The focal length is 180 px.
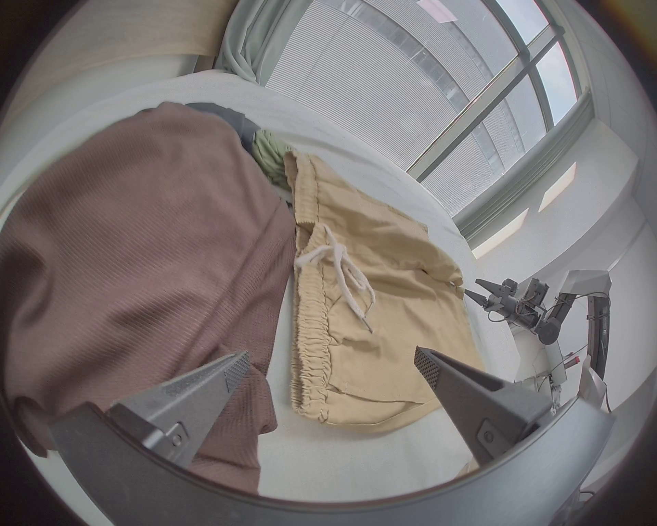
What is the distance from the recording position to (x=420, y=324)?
0.252 m

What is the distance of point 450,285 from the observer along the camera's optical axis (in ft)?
1.252

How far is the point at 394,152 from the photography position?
4.038 feet

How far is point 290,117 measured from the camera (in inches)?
19.13

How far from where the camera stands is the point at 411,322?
0.810 ft

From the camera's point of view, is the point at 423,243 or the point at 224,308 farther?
the point at 423,243

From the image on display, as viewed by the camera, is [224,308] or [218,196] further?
[218,196]

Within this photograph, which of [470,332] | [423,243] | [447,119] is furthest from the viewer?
[447,119]

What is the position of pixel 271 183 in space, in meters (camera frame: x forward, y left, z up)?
(0.254, 0.088, 0.124)

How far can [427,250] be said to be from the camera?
27.6cm

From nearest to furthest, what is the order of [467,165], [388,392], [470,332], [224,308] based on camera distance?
[224,308] → [388,392] → [470,332] → [467,165]

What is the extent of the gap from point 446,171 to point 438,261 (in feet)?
4.790

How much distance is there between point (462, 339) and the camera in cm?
31.8

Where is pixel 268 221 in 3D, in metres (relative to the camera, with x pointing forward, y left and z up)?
(0.163, 0.058, 0.040)

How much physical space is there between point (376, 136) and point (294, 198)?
4.294ft

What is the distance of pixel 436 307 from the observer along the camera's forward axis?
0.319 m

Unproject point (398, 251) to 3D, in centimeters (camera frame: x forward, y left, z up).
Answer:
(25.8, -10.7, 1.8)

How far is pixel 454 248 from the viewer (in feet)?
2.309

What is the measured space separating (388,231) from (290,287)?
154 millimetres

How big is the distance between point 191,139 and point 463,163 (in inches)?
71.43

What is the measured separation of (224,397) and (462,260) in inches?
34.98

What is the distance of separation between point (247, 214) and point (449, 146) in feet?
5.249
